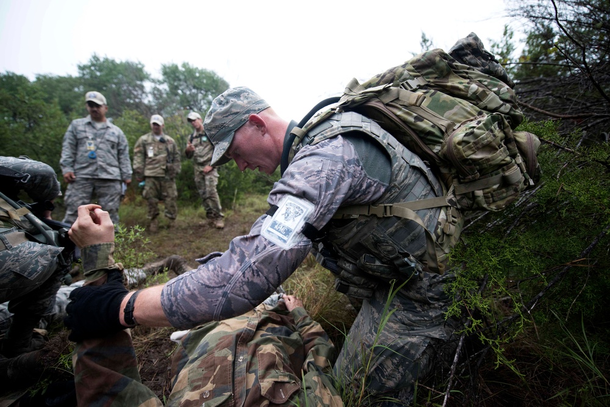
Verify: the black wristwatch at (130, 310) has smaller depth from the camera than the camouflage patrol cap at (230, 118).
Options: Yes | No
Yes
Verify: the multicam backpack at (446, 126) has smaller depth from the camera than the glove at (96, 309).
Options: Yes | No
No
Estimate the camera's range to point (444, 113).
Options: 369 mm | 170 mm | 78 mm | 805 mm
805 mm
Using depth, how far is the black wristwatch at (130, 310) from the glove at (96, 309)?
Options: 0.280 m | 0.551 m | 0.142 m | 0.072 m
0.072 m
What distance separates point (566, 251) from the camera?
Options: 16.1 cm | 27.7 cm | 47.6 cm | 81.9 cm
81.9 cm
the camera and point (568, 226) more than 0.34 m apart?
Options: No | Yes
Yes
